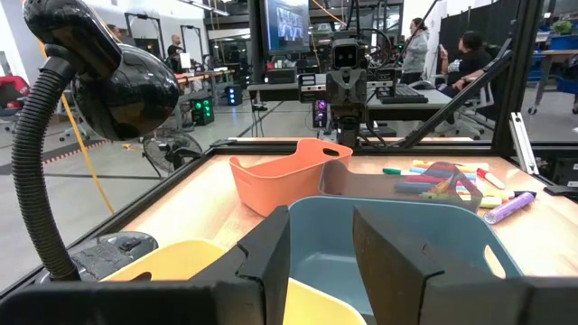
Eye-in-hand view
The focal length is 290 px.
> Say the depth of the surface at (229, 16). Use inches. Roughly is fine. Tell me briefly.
202 inches or so.
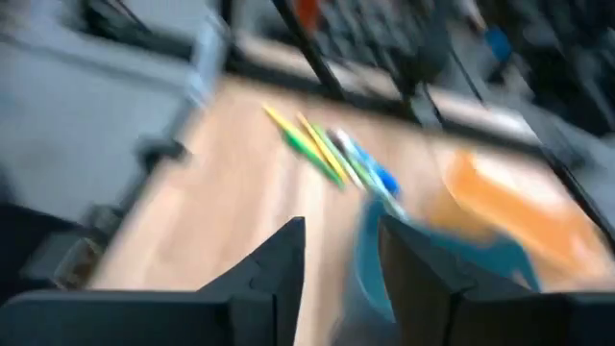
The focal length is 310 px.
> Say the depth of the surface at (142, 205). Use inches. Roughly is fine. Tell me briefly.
14 inches or so.
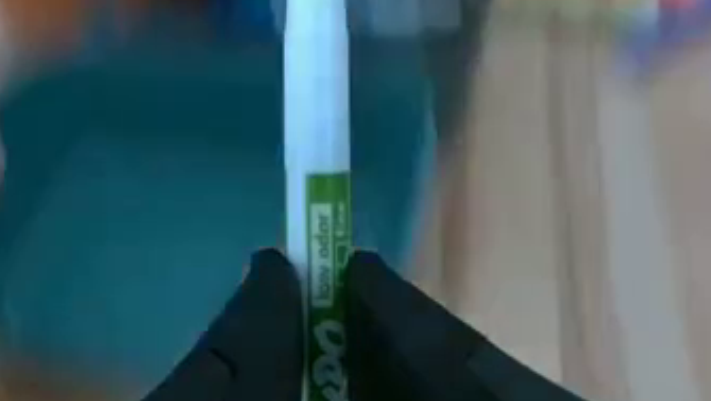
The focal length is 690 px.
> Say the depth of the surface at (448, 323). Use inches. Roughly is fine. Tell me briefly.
3 inches or so.
